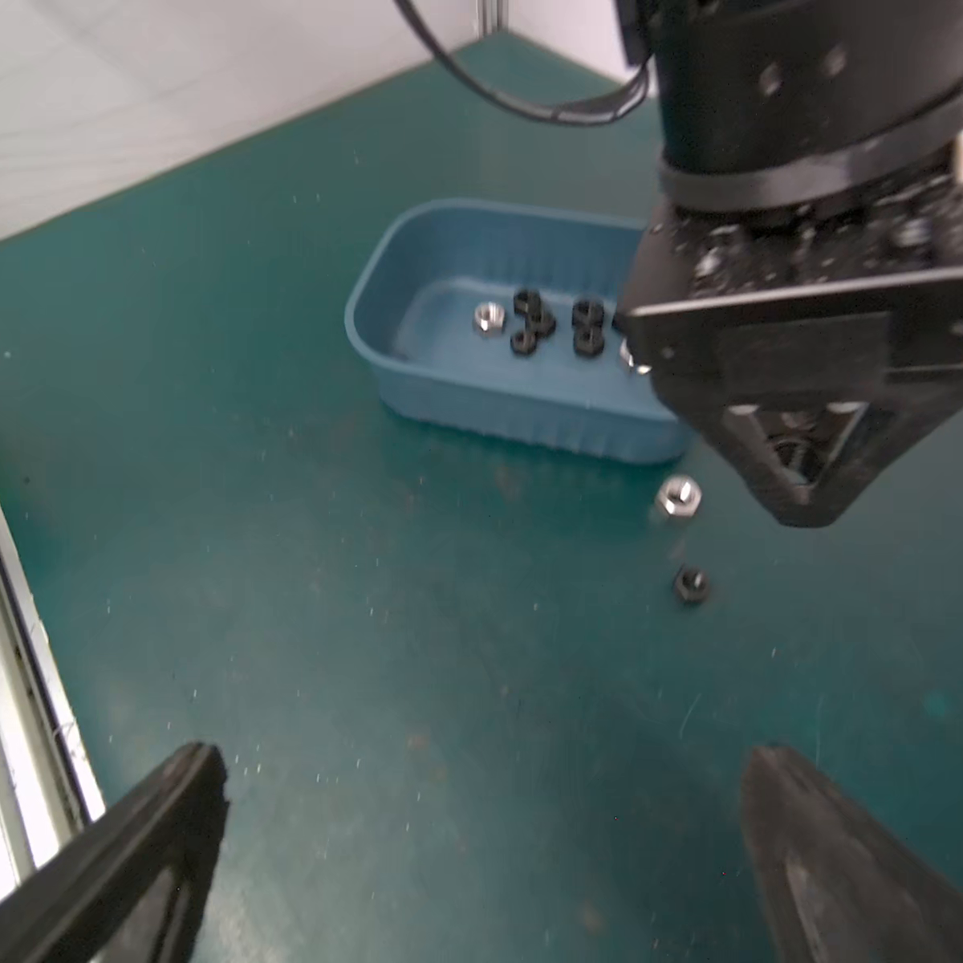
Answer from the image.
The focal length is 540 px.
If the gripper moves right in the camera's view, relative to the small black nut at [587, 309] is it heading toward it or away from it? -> toward it
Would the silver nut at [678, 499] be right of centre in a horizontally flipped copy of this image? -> no
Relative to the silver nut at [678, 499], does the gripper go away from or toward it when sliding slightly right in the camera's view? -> toward
